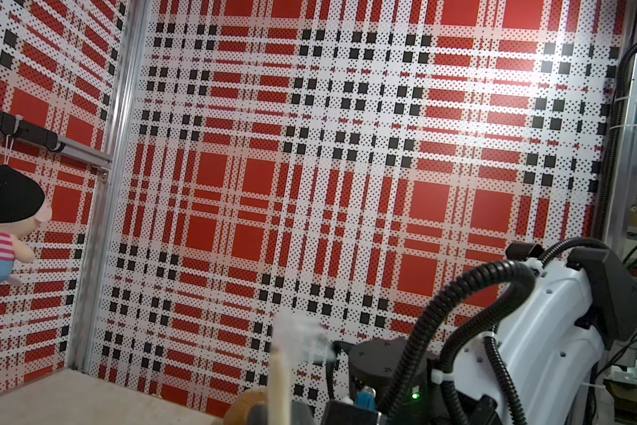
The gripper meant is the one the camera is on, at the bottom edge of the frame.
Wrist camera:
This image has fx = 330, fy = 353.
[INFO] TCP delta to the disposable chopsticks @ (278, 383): 0.0cm to the right, 2.8cm up, 1.1cm back
